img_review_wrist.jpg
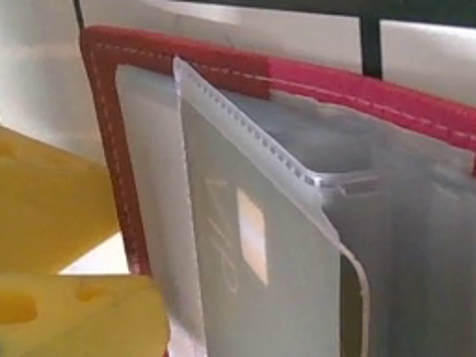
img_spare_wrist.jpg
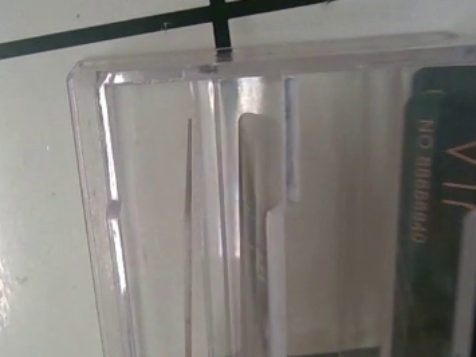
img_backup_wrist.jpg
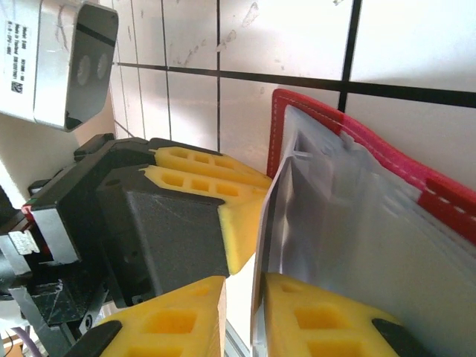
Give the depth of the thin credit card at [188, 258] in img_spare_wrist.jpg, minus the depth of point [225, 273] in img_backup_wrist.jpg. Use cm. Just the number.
2.6
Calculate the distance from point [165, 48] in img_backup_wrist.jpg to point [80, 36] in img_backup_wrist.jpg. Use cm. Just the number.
18.4
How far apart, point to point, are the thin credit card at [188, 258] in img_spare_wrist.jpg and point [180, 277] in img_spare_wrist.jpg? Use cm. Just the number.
0.6
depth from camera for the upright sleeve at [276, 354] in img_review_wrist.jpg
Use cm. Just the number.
10.6
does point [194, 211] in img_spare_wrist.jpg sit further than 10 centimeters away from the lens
yes
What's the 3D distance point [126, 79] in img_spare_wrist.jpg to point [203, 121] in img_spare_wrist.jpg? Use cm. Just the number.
2.3
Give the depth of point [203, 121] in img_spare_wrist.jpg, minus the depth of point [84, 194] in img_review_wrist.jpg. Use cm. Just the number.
-3.4
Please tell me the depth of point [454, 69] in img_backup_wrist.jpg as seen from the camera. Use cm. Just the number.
7.9
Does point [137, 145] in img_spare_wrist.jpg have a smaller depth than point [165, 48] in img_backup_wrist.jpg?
yes
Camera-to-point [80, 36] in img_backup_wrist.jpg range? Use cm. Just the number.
9.0
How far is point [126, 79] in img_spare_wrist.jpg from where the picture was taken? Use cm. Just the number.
13.7
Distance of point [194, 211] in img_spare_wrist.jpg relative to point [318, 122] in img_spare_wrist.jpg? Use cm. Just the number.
4.0
